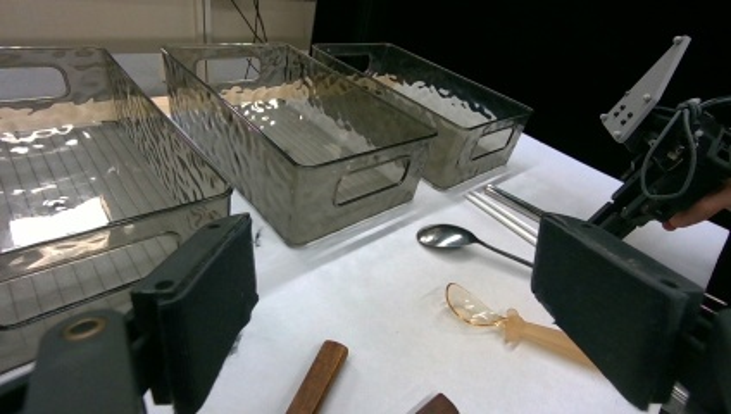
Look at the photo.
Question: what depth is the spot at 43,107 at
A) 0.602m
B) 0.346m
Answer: B

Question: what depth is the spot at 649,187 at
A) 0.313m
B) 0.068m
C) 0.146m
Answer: A

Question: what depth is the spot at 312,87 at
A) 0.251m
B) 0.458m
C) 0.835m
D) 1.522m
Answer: B

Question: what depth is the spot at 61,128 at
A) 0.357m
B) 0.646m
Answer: A

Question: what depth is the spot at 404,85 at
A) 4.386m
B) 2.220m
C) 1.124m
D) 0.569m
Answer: D

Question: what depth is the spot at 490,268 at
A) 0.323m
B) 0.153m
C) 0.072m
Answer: A

